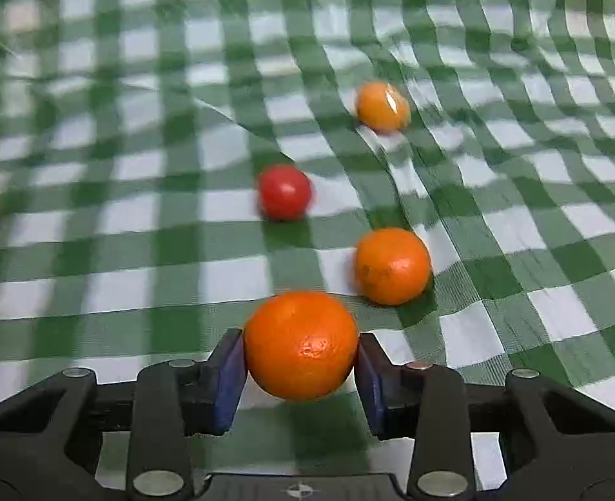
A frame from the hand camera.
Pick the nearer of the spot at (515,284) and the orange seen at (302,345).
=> The orange seen at (302,345) is closer.
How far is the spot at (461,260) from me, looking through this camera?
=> 234 mm.
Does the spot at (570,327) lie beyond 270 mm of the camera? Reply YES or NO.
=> NO
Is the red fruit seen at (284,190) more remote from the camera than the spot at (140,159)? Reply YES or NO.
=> NO
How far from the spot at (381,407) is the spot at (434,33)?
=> I'd say 406 mm.
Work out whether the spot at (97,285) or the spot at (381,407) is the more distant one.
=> The spot at (97,285), I'd say.
